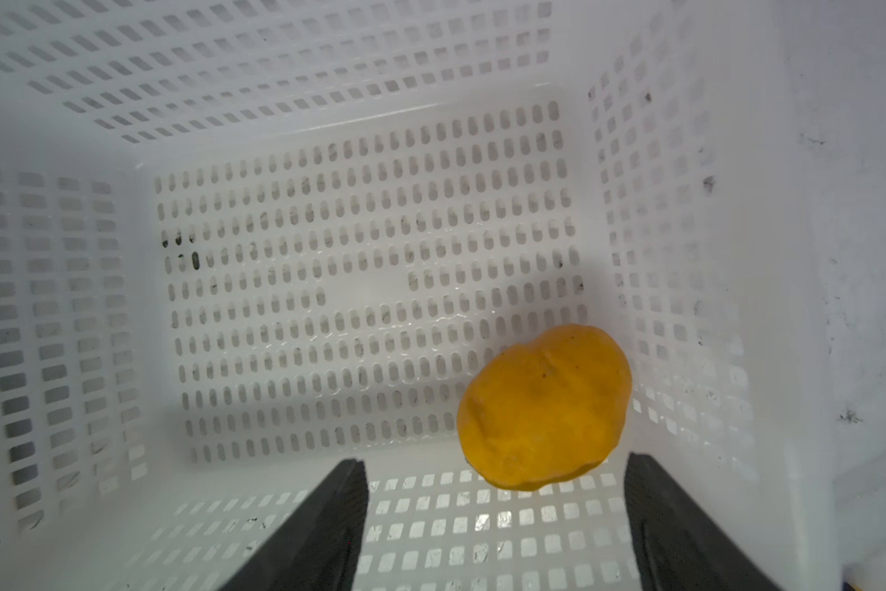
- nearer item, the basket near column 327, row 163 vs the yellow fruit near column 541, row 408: yellow fruit
